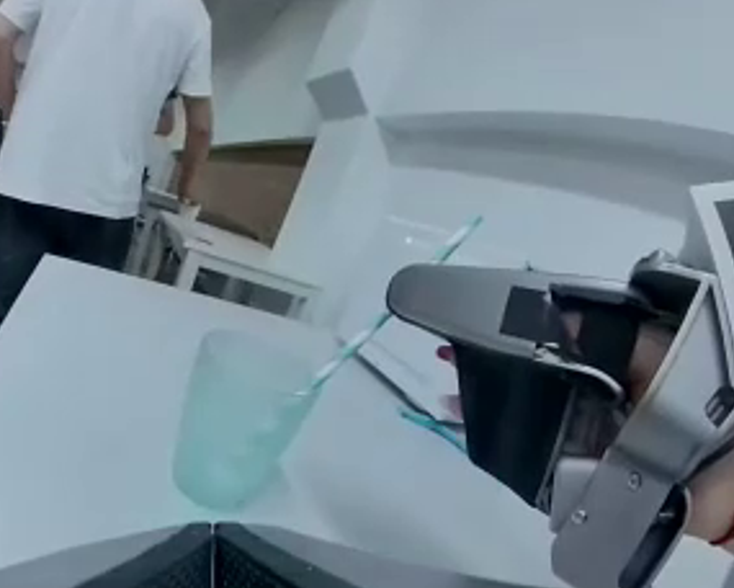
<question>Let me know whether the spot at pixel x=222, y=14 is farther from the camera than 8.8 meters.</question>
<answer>Nope</answer>
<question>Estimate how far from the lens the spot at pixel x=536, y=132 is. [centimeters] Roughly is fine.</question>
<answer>122 centimeters</answer>
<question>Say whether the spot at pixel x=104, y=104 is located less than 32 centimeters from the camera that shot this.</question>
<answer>Nope</answer>
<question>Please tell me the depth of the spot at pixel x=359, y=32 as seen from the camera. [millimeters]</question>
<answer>1575 millimeters</answer>
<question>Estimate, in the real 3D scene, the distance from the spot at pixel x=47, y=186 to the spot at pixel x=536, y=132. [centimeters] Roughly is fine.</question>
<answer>134 centimeters</answer>
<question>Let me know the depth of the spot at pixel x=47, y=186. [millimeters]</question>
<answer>604 millimeters</answer>
